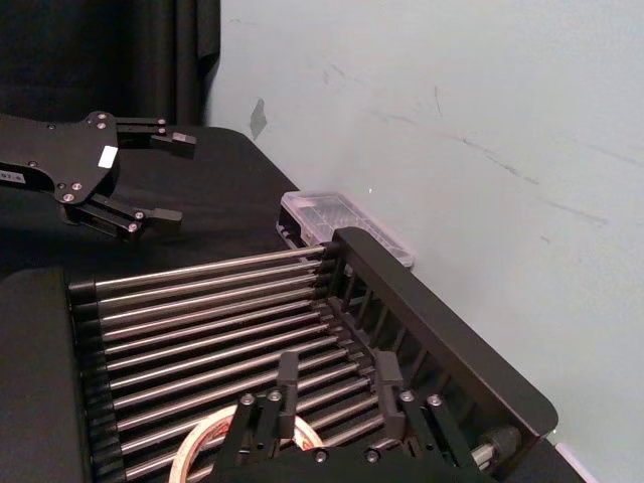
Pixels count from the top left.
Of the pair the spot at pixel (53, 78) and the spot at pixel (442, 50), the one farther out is the spot at pixel (53, 78).
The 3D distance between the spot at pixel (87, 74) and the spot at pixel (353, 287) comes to 0.81 metres.
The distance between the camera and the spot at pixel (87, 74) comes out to 0.83 metres.
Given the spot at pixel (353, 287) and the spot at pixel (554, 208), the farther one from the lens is the spot at pixel (353, 287).
